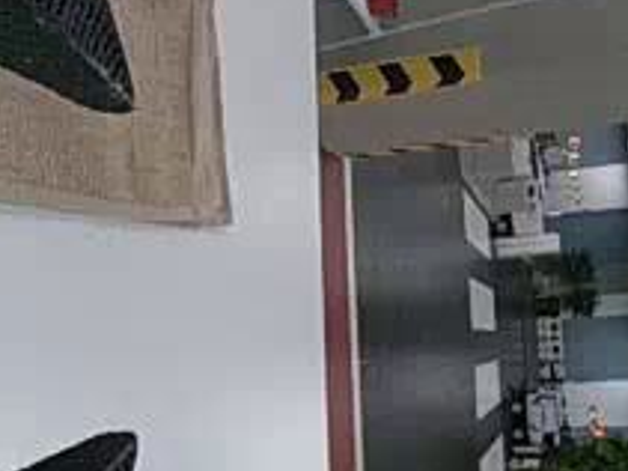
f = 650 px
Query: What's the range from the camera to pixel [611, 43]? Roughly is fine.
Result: ~7 feet
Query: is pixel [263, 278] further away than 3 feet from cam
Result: no
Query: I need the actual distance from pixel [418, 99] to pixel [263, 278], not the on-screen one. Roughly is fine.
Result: ~7 feet
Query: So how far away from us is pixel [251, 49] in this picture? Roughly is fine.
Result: ~2 feet
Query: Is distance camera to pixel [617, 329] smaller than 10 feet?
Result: no
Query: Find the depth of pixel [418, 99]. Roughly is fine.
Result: ~8 feet
